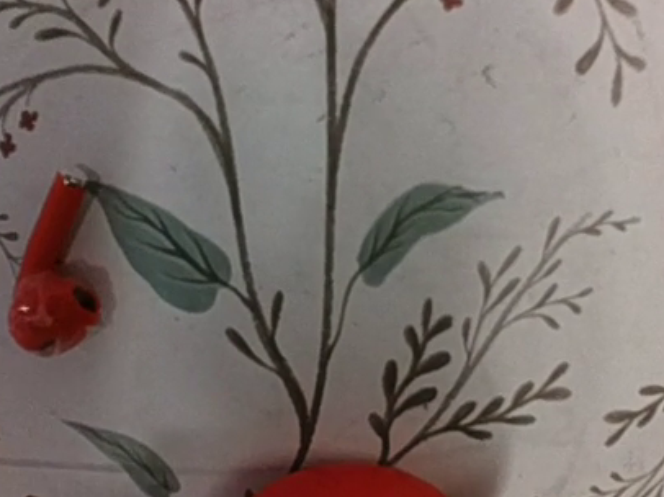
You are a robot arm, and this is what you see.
How far is the spot at pixel column 223, row 111 from where the picture was taken? (in cm) 9
Where along the depth axis is the spot at pixel column 319, row 301, counting from the camera? (in cm) 10
From this vantage point, how far off is the spot at pixel column 100, row 110? (in cm) 9
Measure how far the spot at pixel column 319, row 301 and the spot at pixel column 223, row 111 are from each other. (in cm) 4
What's the camera depth reading for the spot at pixel column 453, row 479? (in cm) 10
what is distance of the spot at pixel column 483, row 394 to the camera
(in cm) 10
